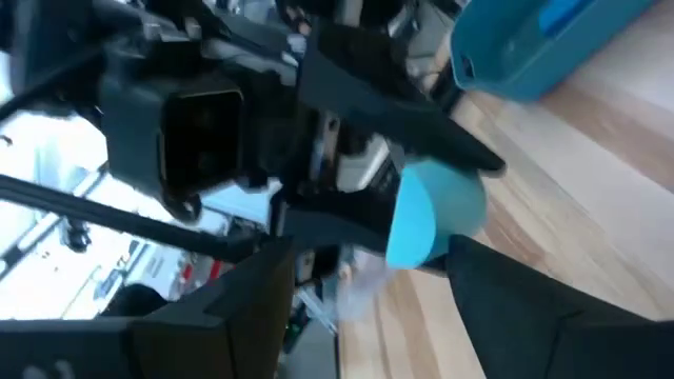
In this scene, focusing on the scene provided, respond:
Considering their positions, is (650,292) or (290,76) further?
(650,292)

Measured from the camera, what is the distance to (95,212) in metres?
0.58

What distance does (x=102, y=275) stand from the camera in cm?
332.7

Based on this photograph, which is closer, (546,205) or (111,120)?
(111,120)

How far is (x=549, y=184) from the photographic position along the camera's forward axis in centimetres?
31.4

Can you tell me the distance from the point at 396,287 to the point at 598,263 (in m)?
0.29

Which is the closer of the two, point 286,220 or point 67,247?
point 286,220

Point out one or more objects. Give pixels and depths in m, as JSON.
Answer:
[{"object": "block", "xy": [434, 214], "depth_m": 0.107}]

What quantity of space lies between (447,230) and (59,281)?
13.414ft

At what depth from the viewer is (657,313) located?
0.690 feet

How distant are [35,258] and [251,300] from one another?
4118mm

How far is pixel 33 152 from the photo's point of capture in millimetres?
2966

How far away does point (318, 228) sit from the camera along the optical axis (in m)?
0.15

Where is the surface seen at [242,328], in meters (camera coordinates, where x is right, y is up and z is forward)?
(-0.018, -0.025, 0.063)

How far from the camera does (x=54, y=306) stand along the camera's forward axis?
119.86 inches

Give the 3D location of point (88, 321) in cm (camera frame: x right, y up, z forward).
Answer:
(-2.6, -1.3, 3.5)

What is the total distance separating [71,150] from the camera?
10.692 ft

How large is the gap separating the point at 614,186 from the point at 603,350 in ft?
0.89
